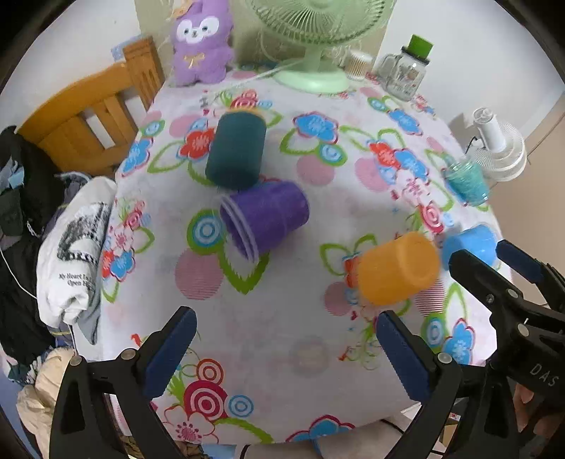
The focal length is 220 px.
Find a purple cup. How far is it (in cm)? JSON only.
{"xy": [260, 215], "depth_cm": 18.4}
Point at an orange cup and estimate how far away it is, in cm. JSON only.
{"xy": [403, 267], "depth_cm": 15.9}
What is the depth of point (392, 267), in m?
0.167
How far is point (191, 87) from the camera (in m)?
0.349
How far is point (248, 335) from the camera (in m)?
0.210
